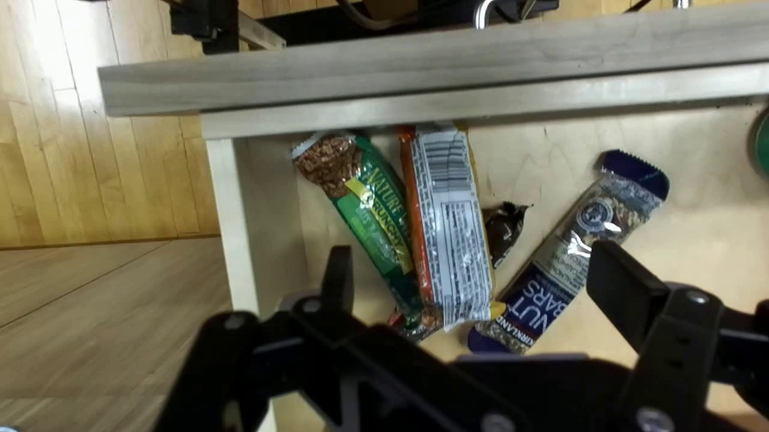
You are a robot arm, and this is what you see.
Q1. Depth reading at the small brown wrapper?
(a) 18.2cm
(b) 27.3cm
(c) 41.1cm
A1. (b) 27.3cm

Q2. narrower than 2cm, the barcode-side-up wrapped bar near [453, 228]?
(a) Yes
(b) No
A2. (b) No

Q3. how long is the barcode-side-up wrapped bar near [453, 228] actually, not in the image
(a) 10.7cm
(b) 4.6cm
(c) 16.2cm
(d) 7.0cm
A3. (a) 10.7cm

Q4. Which object has the greater depth, the kirkland nut bar near [556, 269] or the pulled-out wooden drawer?
(a) the kirkland nut bar
(b) the pulled-out wooden drawer
A4. (a) the kirkland nut bar

